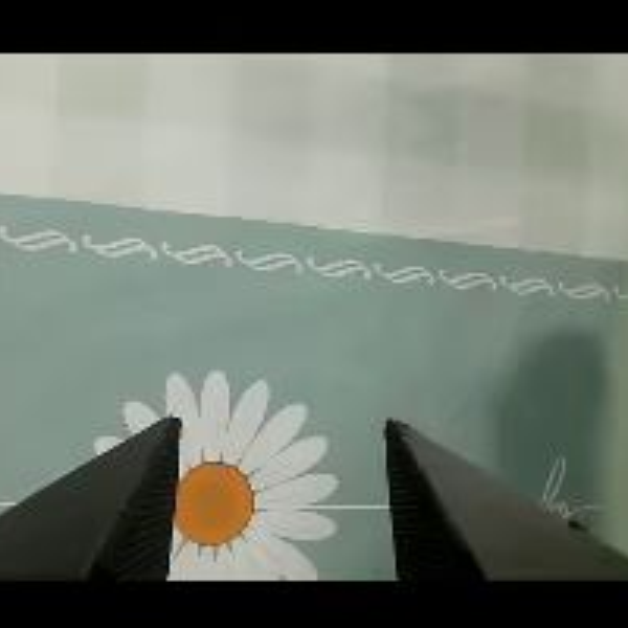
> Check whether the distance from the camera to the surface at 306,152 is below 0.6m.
yes
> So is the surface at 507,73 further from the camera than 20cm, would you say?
yes
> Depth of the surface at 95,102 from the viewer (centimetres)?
The camera is 34cm from the surface at 95,102.
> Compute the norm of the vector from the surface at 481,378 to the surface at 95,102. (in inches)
roughly 9in
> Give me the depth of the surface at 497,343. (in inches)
Its depth is about 15in.
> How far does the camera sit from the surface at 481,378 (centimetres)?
The surface at 481,378 sits about 39cm away.
